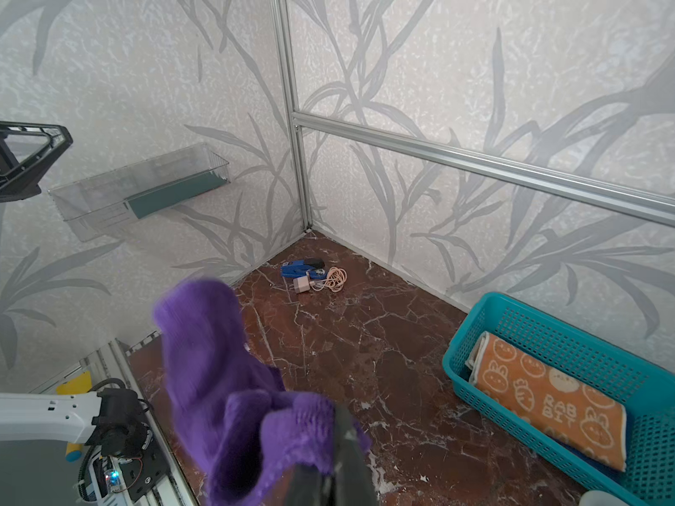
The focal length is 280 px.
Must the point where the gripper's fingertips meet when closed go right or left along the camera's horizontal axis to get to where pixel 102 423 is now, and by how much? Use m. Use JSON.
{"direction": "left", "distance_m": 0.409}

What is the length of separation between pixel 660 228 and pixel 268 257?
0.989 metres

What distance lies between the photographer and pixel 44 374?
693 mm

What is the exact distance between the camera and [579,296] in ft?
2.045

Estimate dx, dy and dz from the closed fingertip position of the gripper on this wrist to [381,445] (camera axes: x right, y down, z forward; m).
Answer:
(0.092, 0.308, 0.477)

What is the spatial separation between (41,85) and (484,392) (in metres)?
1.026

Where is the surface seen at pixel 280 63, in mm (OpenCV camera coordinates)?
(-171, -527, 844)

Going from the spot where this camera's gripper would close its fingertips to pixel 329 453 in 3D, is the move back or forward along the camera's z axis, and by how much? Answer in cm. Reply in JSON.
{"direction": "back", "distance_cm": 2.3}

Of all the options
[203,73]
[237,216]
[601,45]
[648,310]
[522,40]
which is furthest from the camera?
[237,216]

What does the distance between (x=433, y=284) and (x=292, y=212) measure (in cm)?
57.1

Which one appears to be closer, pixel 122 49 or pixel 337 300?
pixel 122 49

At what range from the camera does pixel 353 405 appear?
2.070 feet

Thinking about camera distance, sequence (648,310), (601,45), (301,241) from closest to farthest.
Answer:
(601,45) < (648,310) < (301,241)

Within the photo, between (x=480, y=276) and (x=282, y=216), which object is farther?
(x=282, y=216)

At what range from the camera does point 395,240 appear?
912 millimetres

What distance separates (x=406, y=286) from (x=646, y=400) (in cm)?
51.9

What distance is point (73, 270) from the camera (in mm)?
659

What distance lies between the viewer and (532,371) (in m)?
0.626

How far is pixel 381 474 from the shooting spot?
1.761 feet

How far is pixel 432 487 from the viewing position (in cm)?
52.1

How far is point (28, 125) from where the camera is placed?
0.259m

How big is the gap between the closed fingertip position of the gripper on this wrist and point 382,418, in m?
0.592

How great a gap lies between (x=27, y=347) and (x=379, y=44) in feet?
3.478

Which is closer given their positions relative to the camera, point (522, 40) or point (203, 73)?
point (522, 40)

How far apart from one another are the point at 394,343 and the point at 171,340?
69.8 centimetres

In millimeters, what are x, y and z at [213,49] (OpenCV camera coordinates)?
(-310, -475, 702)

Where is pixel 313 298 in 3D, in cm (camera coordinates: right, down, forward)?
(-7.5, 12.9, 86.2)
